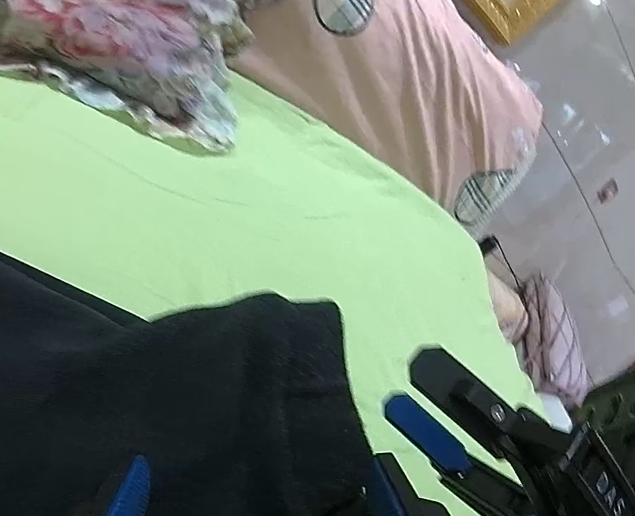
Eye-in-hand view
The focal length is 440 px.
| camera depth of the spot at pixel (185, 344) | 15.1 cm |
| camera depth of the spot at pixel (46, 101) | 32.6 cm |
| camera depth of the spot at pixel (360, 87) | 64.6 cm |
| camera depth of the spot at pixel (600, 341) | 161.9 cm |
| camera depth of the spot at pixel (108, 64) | 37.2 cm |
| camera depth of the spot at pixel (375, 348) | 40.5 cm |
